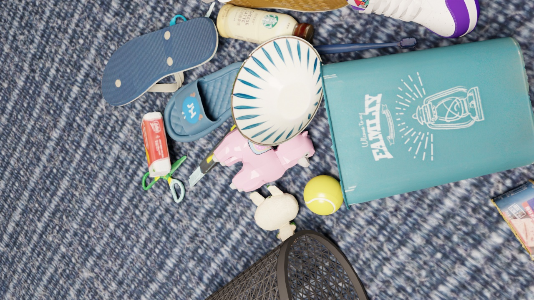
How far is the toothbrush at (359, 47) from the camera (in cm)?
61.2
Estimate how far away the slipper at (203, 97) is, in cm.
69.9
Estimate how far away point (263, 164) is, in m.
0.621
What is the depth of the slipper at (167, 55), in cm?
73.0
